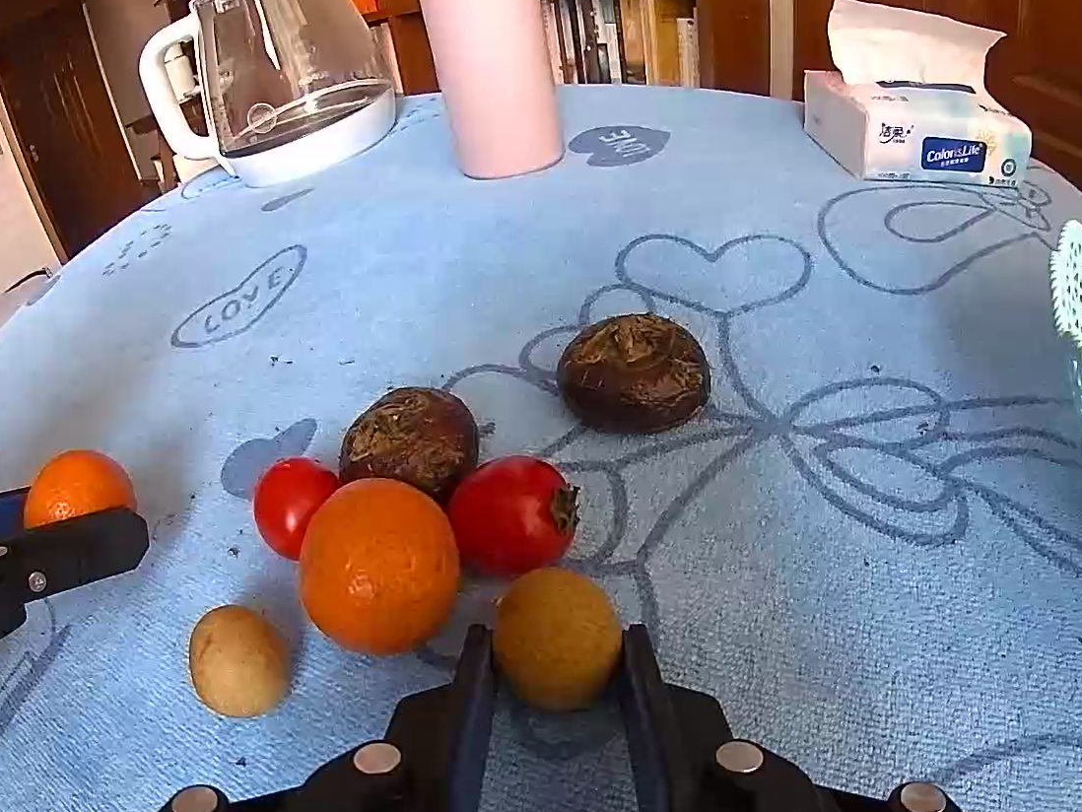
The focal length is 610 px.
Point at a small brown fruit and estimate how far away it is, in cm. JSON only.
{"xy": [413, 437], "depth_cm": 15.2}
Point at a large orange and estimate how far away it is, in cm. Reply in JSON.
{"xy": [79, 481], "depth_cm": 13.3}
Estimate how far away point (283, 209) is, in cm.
33.2
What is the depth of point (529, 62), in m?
0.268
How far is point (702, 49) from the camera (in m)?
0.783
